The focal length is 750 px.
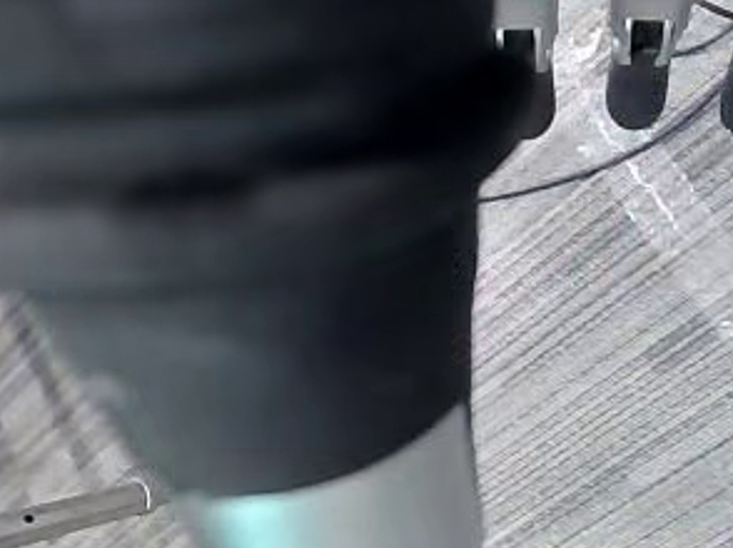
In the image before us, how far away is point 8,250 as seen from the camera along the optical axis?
0.061m

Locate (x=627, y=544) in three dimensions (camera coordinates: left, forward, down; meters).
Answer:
(-0.213, 0.594, 0.224)

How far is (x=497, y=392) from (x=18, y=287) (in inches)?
24.68

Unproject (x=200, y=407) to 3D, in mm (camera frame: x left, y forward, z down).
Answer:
(13, 64, 11)

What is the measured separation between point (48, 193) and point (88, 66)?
11 mm

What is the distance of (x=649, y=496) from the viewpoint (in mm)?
582

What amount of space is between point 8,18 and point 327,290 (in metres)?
0.026

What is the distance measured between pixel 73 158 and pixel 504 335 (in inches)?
24.56

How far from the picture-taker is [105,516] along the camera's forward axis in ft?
2.851

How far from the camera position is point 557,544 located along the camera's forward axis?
2.067 ft

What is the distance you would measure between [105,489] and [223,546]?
87.7cm

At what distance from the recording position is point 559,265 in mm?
629

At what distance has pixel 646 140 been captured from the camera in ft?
1.912

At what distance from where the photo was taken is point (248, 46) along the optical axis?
5.0 centimetres

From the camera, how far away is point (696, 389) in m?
0.559

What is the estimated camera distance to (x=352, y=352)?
0.062m

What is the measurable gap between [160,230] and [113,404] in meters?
0.020

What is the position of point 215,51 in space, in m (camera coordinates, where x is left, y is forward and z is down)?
(0.009, 0.050, -0.014)
